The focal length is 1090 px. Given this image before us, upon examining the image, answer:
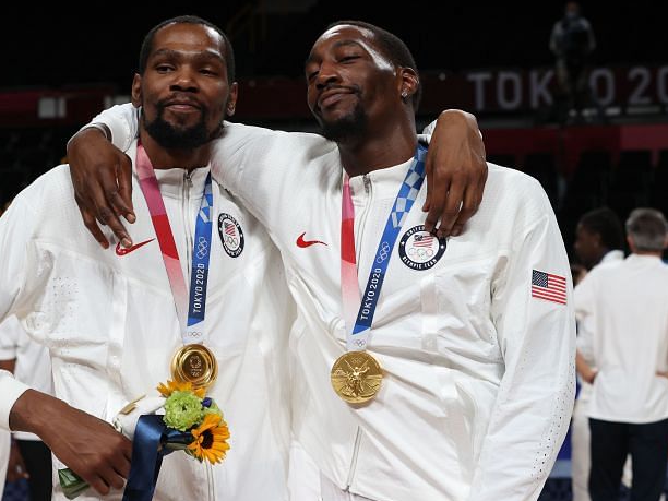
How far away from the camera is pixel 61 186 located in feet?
9.70

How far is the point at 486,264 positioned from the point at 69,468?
3.70ft

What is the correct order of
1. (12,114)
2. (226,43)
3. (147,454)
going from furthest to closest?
1. (12,114)
2. (226,43)
3. (147,454)

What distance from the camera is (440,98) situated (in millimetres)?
15837

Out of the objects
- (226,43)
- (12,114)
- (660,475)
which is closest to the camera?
(226,43)

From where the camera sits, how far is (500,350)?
278cm

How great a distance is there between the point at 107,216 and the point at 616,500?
174 inches

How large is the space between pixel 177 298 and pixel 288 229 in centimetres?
35

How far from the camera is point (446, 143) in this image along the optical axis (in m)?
2.83

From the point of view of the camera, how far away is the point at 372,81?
9.71 feet

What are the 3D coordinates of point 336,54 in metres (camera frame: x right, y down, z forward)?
(0.01, -0.54, 2.97)

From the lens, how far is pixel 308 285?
9.45 feet

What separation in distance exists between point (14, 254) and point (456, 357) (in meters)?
1.17

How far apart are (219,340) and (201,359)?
0.09 m

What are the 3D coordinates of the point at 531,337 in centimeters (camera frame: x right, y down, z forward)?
(48, 21, 266)

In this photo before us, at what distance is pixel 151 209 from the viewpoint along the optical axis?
2.97 m

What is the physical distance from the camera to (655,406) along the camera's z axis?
249 inches

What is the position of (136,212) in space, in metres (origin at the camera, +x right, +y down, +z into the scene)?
(-0.54, -0.10, 2.97)

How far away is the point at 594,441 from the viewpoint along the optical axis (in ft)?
21.2

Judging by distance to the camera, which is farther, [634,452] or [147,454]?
[634,452]

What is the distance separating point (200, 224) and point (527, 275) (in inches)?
35.5

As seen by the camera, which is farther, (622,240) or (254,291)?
(622,240)
